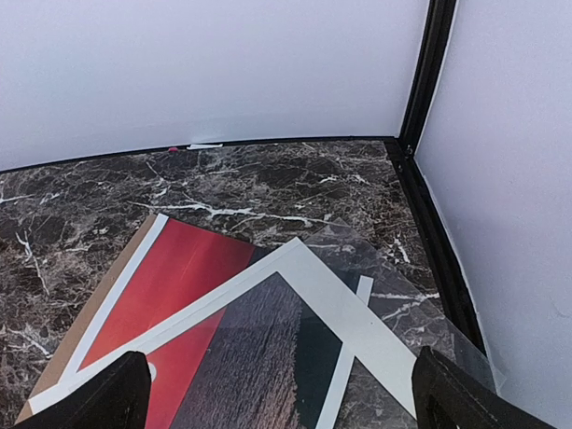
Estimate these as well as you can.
<question>Can you tell me whether pixel 148,147 or pixel 244,387 is closer to the camera?</question>
<answer>pixel 244,387</answer>
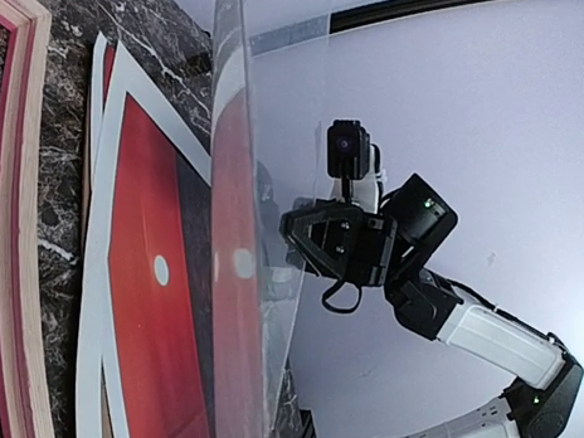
<question>Can you tell me whether pixel 554,102 or pixel 157,287 is closer to the camera?</question>
<answer>pixel 157,287</answer>
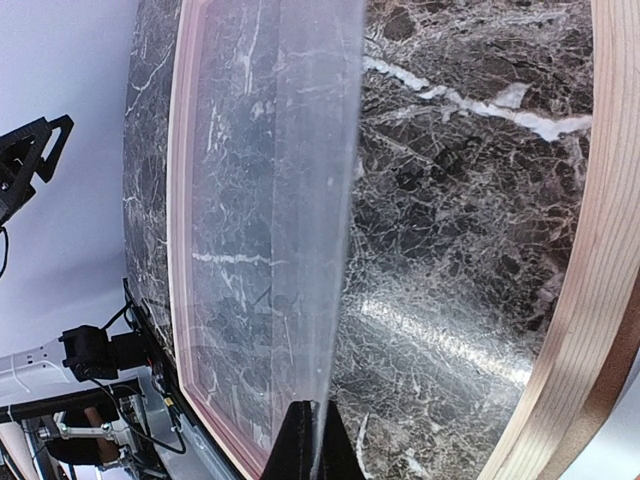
<question>Can you tell me whether pixel 306,336 or pixel 568,177 is closer to the camera?</question>
<answer>pixel 568,177</answer>
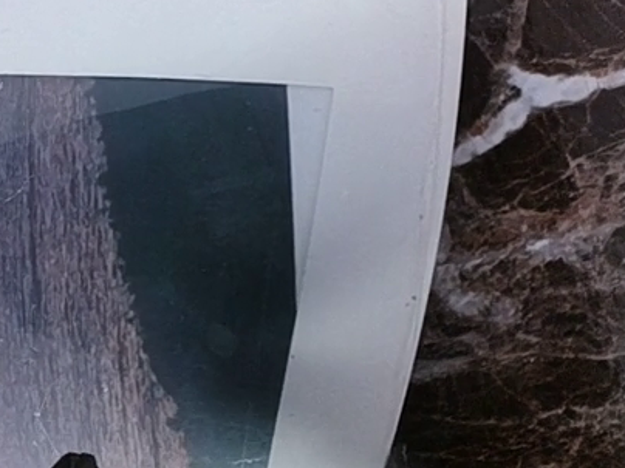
<question>Can you tell me whether pixel 494,204 or pixel 25,10 is closer to the camera?</question>
<answer>pixel 494,204</answer>
